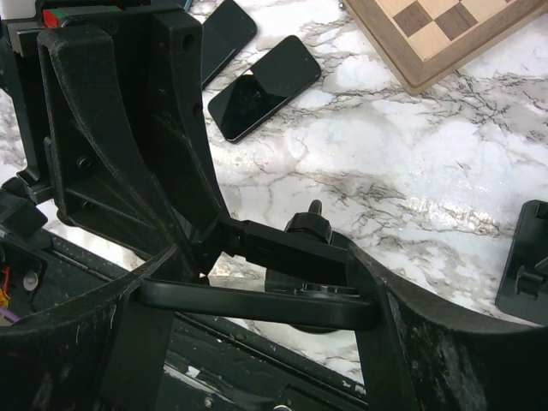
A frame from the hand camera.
Along the camera's viewing axis, the point at <247, 99> is 0.43m out.
Along the camera's viewing axis, the point at <318, 357> is 0.38m out.
Along the camera's viewing axis, the point at <324, 59> is 0.41m out.
